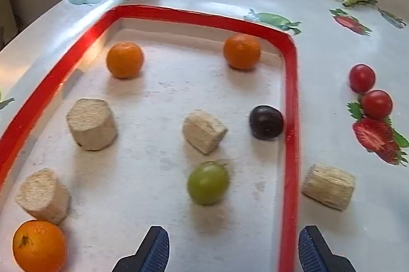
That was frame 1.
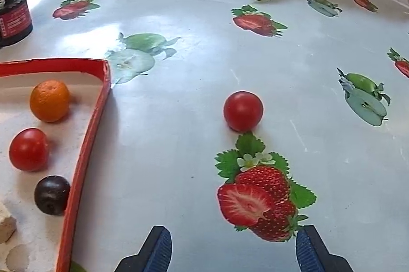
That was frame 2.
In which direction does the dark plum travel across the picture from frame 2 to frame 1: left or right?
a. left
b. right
b

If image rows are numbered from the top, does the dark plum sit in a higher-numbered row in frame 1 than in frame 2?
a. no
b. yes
a

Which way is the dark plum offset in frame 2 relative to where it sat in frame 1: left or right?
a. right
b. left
b

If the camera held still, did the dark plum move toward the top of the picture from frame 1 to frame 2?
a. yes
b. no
b

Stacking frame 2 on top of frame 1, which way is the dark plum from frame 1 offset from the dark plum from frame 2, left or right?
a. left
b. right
b

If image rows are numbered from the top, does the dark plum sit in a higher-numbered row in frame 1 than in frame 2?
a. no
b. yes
a

